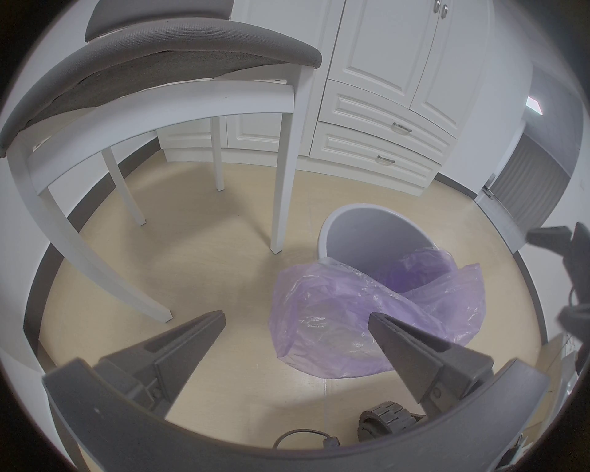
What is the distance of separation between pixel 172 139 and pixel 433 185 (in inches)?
80.54

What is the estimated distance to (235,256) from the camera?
1.385ft

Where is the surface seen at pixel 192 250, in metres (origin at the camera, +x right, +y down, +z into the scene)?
(-0.294, 0.040, 0.409)

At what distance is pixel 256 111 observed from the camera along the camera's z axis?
15.4cm

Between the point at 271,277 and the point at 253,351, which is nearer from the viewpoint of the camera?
the point at 253,351

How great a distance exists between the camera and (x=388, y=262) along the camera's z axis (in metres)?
0.290

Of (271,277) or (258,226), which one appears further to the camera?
(258,226)

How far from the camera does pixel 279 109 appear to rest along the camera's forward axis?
17.1 centimetres

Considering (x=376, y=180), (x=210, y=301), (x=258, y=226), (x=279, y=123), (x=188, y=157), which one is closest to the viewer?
(x=210, y=301)

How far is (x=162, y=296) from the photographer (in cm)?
30.9

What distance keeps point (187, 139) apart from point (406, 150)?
1109mm

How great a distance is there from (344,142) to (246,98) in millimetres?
672

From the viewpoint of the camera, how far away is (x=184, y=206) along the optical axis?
51.2 cm

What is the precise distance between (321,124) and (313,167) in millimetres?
223

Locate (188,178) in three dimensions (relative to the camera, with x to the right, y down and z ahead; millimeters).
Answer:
(-487, -267, 625)

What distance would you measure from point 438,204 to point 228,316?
1.422 metres

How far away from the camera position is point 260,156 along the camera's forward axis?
73.9 centimetres

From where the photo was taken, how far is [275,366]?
0.884ft

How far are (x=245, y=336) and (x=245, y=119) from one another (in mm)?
788

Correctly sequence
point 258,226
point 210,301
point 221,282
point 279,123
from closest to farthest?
1. point 210,301
2. point 221,282
3. point 258,226
4. point 279,123

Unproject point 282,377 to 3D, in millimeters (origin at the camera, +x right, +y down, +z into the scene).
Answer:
(-25, 287, 257)

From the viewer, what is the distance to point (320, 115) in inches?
22.61

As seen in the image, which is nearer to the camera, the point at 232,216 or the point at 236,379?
the point at 236,379
